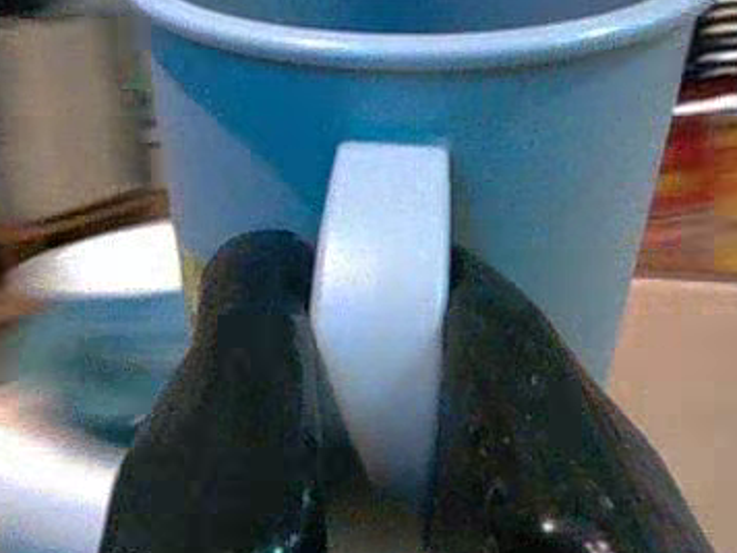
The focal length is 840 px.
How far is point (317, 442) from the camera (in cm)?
6.1
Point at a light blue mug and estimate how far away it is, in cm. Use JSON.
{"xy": [404, 71], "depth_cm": 8.7}
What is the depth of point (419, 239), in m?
0.08
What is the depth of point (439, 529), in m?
0.07
